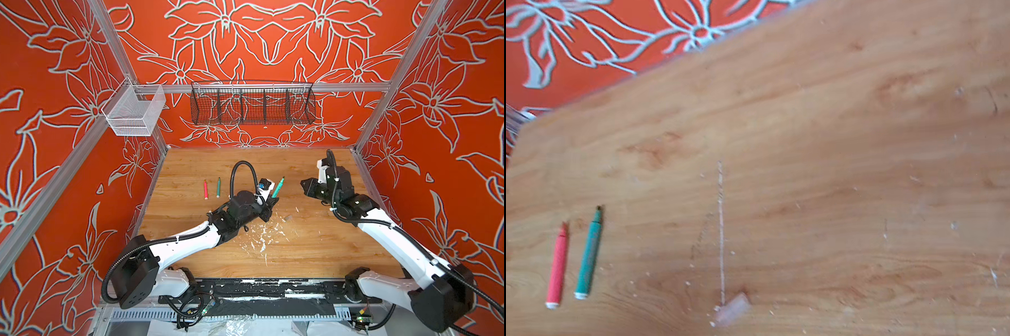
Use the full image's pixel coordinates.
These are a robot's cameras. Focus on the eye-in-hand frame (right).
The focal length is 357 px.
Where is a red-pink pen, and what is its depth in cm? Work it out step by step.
Position in the image: (557, 264)
Opposite edges: (552, 307), (565, 222)
Span in pixels = √((565 − 552)² + (307 − 222)²) = 86 px
True span ≈ 12.1 cm
Distance = focal length × true span ÷ span in pixels = 357 × 12.1 ÷ 86 = 50.2 cm
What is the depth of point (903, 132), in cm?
33.2
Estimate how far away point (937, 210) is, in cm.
29.4
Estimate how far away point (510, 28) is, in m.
0.587
